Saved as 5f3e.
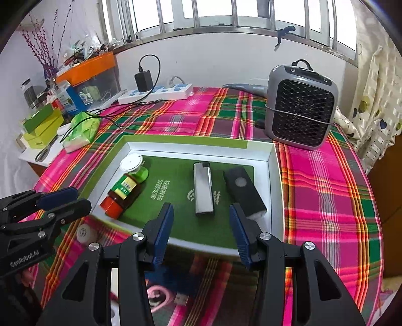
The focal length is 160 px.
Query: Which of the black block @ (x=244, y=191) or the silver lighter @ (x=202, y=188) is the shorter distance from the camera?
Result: The black block is closer to the camera.
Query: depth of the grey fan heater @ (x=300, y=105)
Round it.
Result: Somewhere near 17 centimetres.
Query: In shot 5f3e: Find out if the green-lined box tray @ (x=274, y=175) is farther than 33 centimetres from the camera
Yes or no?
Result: No.
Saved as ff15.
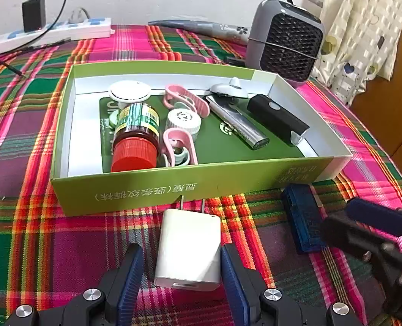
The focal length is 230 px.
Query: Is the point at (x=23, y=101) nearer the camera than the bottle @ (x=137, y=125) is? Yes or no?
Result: No.
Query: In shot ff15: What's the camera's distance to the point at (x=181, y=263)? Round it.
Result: The camera is 10 centimetres from the point at (x=181, y=263).
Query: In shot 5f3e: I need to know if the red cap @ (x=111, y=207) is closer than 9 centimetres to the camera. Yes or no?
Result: No.
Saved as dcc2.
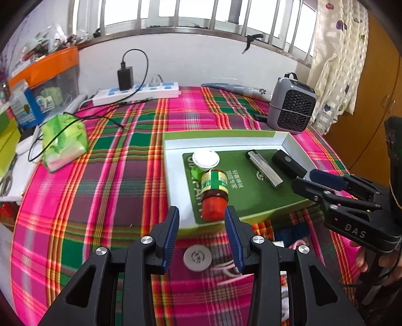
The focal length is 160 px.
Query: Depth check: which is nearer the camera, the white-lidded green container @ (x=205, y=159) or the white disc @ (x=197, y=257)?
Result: The white disc is nearer the lens.
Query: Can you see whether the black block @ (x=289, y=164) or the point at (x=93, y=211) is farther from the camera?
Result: Farther: the black block @ (x=289, y=164)
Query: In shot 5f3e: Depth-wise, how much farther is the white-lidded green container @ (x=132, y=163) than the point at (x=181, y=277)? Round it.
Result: The white-lidded green container @ (x=132, y=163) is farther by 8 centimetres.
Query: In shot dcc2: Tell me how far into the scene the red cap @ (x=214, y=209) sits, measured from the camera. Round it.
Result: Approximately 15 centimetres.
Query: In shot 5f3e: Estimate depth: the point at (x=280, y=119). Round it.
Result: 20 centimetres, roughly.
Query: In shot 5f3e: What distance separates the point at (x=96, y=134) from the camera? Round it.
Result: I'd say 33 centimetres.
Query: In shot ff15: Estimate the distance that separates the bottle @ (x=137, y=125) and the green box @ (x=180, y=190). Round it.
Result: It's about 5 centimetres.
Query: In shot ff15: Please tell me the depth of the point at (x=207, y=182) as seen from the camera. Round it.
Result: The depth is 14 centimetres.
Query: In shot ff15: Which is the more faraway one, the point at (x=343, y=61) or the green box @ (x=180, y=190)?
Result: The point at (x=343, y=61), it's more distant.
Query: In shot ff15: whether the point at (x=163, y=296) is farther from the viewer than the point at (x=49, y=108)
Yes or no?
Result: No.
